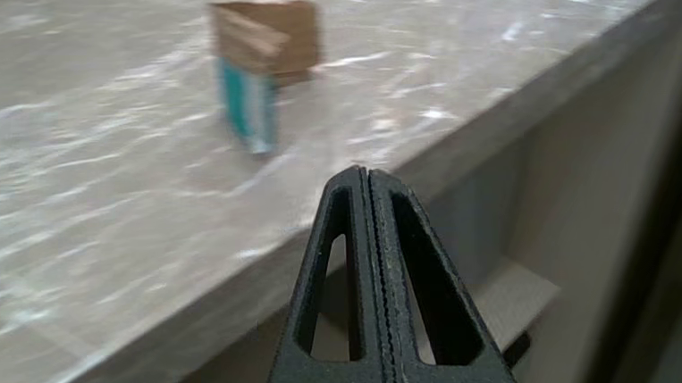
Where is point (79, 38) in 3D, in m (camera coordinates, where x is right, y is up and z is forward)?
(-0.213, 0.124, 0.465)

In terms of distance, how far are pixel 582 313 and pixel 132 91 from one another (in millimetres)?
622

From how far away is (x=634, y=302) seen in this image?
714 mm

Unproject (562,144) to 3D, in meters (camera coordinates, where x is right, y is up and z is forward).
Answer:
(0.235, 0.050, 0.629)

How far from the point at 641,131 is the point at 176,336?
1.608ft

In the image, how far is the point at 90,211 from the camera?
27.5 centimetres

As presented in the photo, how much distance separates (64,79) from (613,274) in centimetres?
62.4

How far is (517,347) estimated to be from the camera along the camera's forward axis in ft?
2.61

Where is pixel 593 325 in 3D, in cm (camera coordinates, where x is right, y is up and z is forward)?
(32.6, -17.4, 75.5)

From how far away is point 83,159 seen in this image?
0.31 metres

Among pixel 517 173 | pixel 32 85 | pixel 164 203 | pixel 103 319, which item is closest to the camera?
pixel 103 319

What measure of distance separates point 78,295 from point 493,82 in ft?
0.79

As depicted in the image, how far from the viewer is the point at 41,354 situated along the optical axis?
0.20 meters

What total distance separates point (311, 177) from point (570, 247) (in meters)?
0.53

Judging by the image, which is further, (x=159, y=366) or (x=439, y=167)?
(x=439, y=167)

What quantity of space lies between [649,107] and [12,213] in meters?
0.52

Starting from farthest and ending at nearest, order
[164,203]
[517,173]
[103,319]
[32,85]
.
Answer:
[517,173]
[32,85]
[164,203]
[103,319]

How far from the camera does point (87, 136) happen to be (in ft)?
1.10

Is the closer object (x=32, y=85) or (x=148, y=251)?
(x=148, y=251)

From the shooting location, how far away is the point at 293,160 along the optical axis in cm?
29.2

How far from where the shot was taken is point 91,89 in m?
0.39

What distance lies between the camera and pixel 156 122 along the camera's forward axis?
1.115ft

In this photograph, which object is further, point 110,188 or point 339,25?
point 339,25
